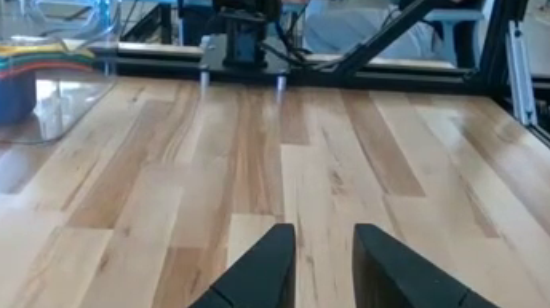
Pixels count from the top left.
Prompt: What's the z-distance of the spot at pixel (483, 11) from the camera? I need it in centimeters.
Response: 73.3 centimeters, roughly.

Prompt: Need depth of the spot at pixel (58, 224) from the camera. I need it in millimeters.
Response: Looks like 400 millimeters.

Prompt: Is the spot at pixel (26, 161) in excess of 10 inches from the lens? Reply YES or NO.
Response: YES

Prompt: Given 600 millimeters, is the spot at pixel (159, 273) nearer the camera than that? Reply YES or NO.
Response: YES

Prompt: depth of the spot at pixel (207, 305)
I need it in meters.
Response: Approximately 0.069 meters.

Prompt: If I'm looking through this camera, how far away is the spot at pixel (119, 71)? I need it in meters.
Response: The depth is 0.743 meters.

